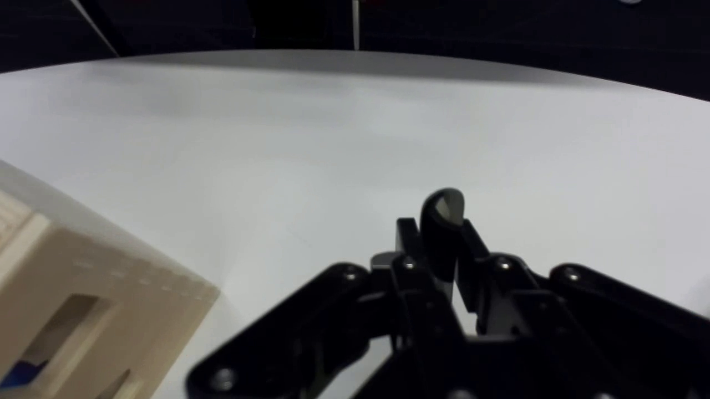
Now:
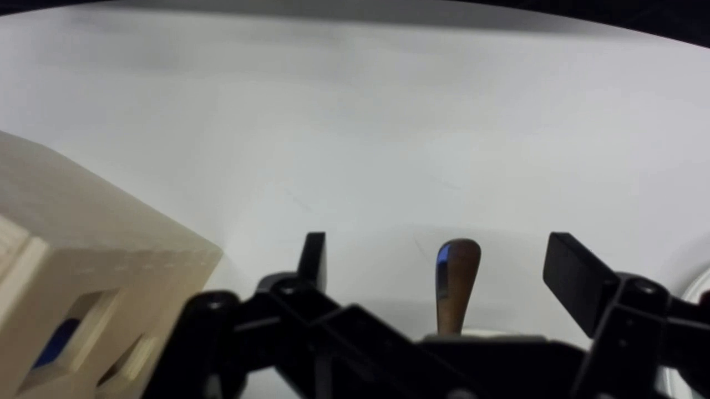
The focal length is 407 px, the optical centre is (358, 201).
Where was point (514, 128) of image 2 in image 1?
[512, 167]
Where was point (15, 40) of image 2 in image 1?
[32, 90]
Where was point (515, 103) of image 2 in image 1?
[510, 144]
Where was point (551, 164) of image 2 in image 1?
[551, 201]
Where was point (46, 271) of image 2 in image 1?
[44, 251]
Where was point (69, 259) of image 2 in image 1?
[68, 243]
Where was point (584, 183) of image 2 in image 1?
[587, 218]
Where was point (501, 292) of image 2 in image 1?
hidden
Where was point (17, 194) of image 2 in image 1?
[20, 191]
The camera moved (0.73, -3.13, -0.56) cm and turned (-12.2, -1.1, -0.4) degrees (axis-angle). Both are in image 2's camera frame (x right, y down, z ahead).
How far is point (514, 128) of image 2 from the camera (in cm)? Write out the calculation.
Match in image 1: (512, 167)
Lens distortion: small
Corrected for the turn = (512, 167) rotated by (12.2, 1.1, 0.4) degrees = (528, 77)
Parallax in y = 77 - 128 = -51 px
Pixels from centre = 77 - 201 = -124 px
Depth = (focal length · move down - pixels from centre · move ahead) / parallax = (407 · (-3.13) - (-124) · (-0.56)) / (-51) = (-1273.91 - 69.44) / (-51) = -1343.35 / (-51) = 26.3 cm
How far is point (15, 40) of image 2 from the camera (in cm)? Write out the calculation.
Match in image 1: (32, 90)
Lens distortion: small
Corrected for the turn = (32, 90) rotated by (12.2, 1.1, 0.4) degrees = (18, -10)
Parallax in y = -10 - 40 = -50 px
Pixels from centre = -10 - 201 = -211 px
Depth = (focal length · move down - pixels from centre · move ahead) / parallax = (407 · (-3.13) - (-211) · (-0.56)) / (-50) = (-1273.91 - 118.16) / (-50) = -1392.07 / (-50) = 27.8 cm
